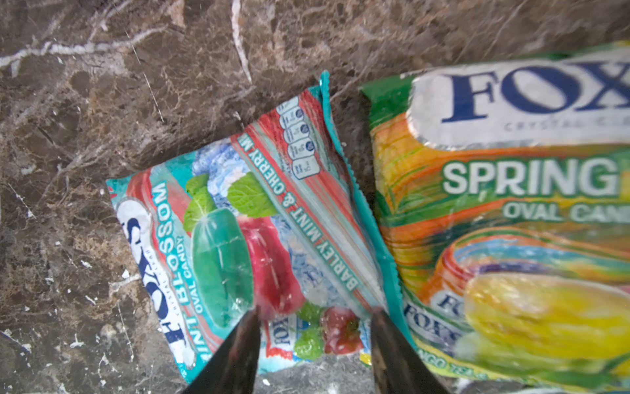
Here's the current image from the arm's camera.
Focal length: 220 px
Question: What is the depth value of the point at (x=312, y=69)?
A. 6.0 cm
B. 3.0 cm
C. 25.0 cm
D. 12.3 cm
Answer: D.

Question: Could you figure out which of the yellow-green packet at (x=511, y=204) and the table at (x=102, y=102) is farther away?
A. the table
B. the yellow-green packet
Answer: A.

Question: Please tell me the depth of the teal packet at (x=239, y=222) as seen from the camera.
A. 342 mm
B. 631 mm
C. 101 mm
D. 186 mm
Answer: C.

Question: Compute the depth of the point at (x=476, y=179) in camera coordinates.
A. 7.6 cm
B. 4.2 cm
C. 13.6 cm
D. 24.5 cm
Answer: A.

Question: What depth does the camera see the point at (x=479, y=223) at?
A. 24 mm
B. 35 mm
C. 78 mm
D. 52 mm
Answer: C.

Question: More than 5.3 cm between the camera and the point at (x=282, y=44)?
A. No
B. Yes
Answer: B.

